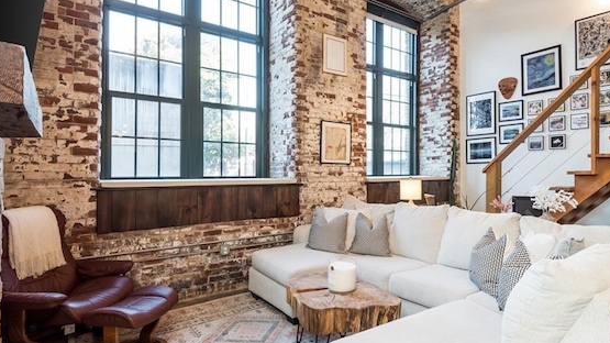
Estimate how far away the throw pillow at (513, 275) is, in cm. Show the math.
Edge pixels: (520, 239), (500, 310)
Actual size ≈ 40.8 cm
Size in pixels = √((520 - 500)² + (310 - 239)²) = 74 px
Focal length ≈ 370 px
Distance from the camera = focal length · actual size / size in pixels = 370 · 40.8 / 74 = 204.0 cm
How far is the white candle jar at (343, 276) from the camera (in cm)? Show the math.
Edge pixels: (341, 260), (341, 293)
Actual size ≈ 21.9 cm
Size in pixels = 293 - 260 = 33 px
Distance from the camera = focal length · actual size / size in pixels = 370 · 21.9 / 33 = 245.5 cm
